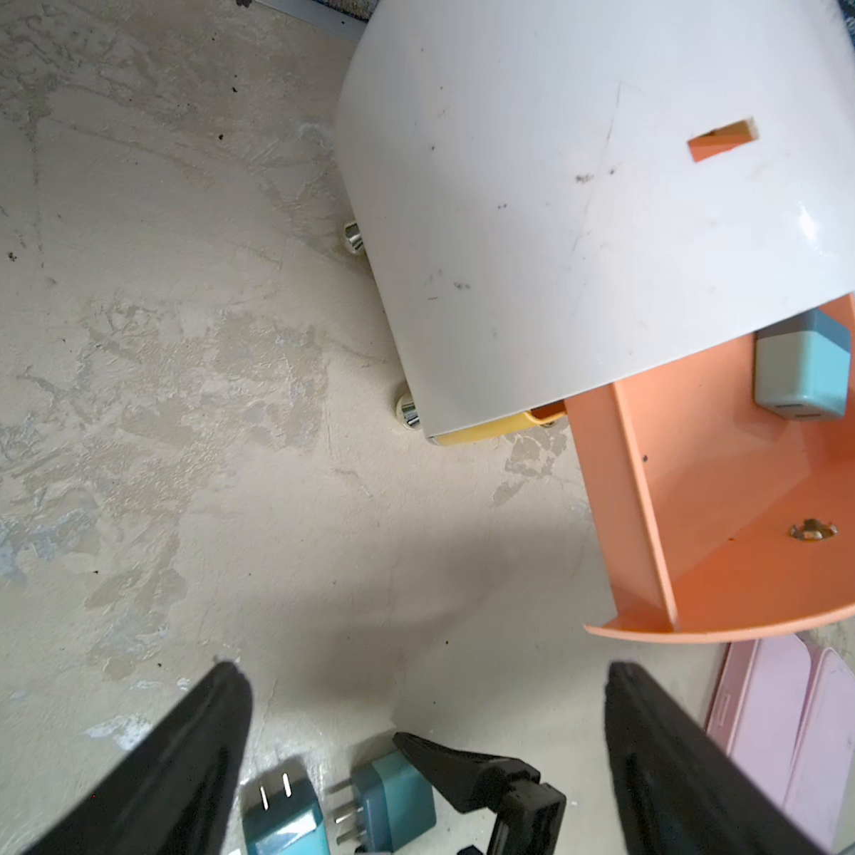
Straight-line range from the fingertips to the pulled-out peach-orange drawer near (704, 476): 18.3 cm.
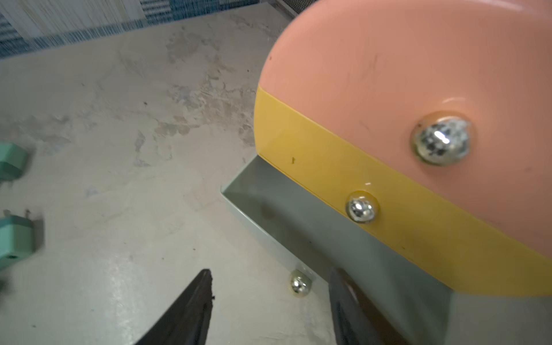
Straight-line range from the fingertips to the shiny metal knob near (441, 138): 9.4 cm.
